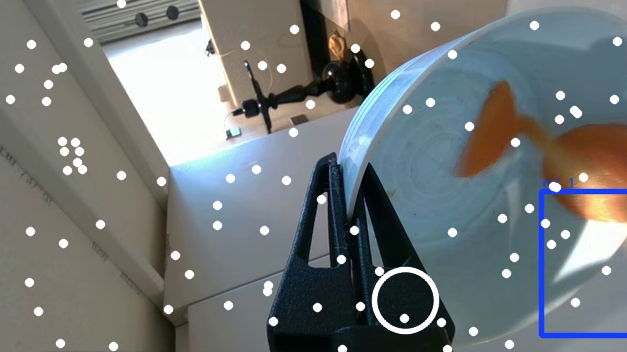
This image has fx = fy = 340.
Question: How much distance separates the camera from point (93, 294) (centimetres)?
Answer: About 35 centimeters.

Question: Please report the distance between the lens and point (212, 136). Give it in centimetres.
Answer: About 175 centimeters.

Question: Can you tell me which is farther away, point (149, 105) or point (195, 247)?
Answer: Point (149, 105).

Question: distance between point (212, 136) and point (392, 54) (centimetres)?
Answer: About 98 centimeters.

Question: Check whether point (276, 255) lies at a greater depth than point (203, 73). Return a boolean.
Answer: False

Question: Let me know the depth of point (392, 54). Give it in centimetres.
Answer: About 132 centimeters.

